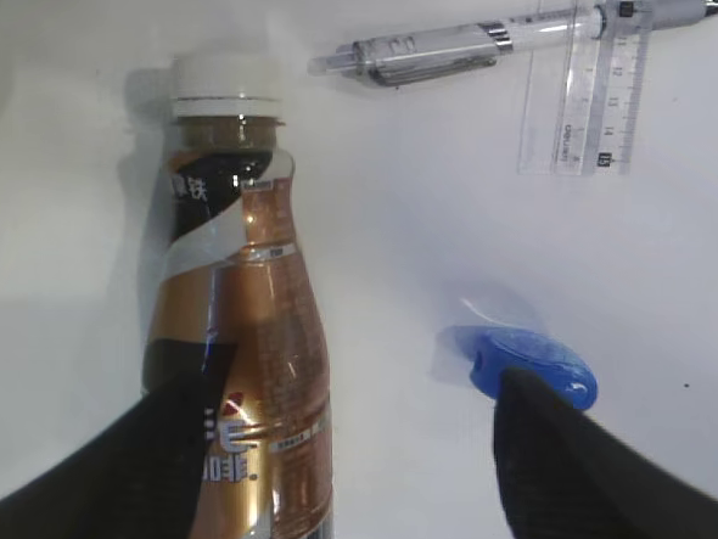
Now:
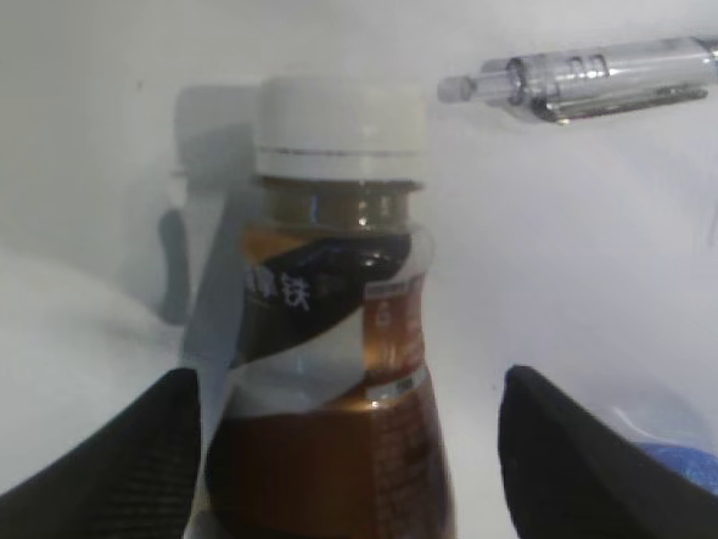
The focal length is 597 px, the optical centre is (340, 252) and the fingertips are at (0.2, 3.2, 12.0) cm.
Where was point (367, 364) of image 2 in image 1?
[246, 235]
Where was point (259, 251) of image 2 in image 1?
[175, 164]
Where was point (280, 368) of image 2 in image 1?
[191, 241]
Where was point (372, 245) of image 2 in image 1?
[248, 157]
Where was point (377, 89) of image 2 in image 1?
[247, 57]
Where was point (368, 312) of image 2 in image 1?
[245, 201]
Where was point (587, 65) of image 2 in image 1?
[401, 44]
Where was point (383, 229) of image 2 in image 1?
[257, 148]
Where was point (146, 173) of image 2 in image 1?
[107, 129]
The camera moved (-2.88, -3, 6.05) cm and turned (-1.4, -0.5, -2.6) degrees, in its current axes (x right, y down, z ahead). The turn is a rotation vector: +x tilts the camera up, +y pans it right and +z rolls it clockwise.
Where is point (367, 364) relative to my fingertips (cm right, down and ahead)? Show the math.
Same point in image 1: (246, 235)
Lens distortion: small
Without the rotation = (246, 235) rotated by (1.4, 0.5, 2.6) degrees = (252, 216)
Parallax in y = 216 − 364 = -148 px
Pixels from centre = 216 − 252 = -36 px
Depth = (focal length × move down − pixels from centre × move ahead) / parallax = (597 × (-3) − (-36) × 6.05) / (-148) = (-1791 − (-217.8)) / (-148) = -1573.2 / (-148) = 10.6 cm
Right of the camera = (x − centre x) × depth / focal length = (367 − 340) × 10.6 / 597 = 0.5 cm
Down from the camera = (y − centre y) × depth / focal length = (364 − 252) × 10.6 / 597 = 2.0 cm
From the fingertips = (right, down, depth) − fingertips = (0.5, 2.0, 10.6) − (0.2, 3.2, 12.0) = (0.3, -1.2, -1.4) cm
Is that point where the fingertips would close? maybe
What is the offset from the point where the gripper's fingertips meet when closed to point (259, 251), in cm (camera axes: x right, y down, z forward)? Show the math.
Same point in image 1: (175, 164)
Lens distortion: small
Without the rotation = (175, 164) rotated by (1.4, 0.5, 2.6) degrees = (184, 142)
Parallax in y = 142 − 251 = -109 px
Pixels from centre = 142 − 252 = -110 px
Depth = (focal length × move down − pixels from centre × move ahead) / parallax = (597 × (-3) − (-110) × 6.05) / (-109) = (-1791 − (-665.5)) / (-109) = -1125.5 / (-109) = 10.3 cm
Right of the camera = (x − centre x) × depth / focal length = (259 − 340) × 10.3 / 597 = -1.4 cm
Down from the camera = (y − centre y) × depth / focal length = (251 − 252) × 10.3 / 597 = 0.0 cm
From the fingertips = (right, down, depth) − fingertips = (-1.4, 0.0, 10.3) − (0.2, 3.2, 12.0) = (-1.6, -3.2, -1.7) cm
Is that point where the fingertips would close? no
